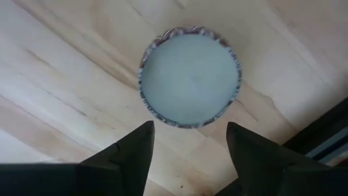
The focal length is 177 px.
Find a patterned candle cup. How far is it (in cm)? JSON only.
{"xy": [189, 77], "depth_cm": 11.0}
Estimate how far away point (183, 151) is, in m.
0.158
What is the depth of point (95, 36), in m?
0.125
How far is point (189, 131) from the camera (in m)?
0.151
